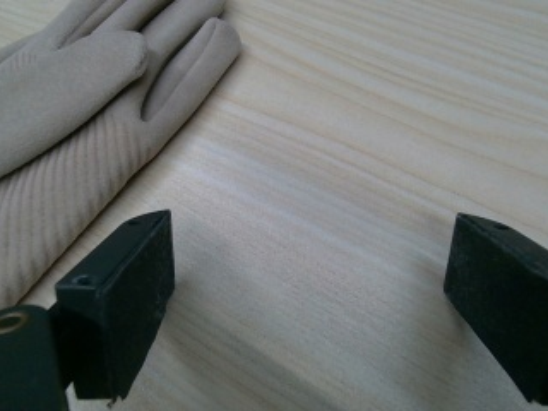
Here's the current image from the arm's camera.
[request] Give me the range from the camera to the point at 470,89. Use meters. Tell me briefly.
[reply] I'd estimate 0.140 meters.
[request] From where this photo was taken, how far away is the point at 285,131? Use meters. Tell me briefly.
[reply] Estimated at 0.131 meters.
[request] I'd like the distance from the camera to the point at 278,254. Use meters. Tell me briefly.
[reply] 0.109 meters from the camera.
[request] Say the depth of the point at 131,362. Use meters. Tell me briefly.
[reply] Roughly 0.067 meters from the viewpoint.
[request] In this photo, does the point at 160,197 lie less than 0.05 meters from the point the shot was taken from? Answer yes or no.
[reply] No.
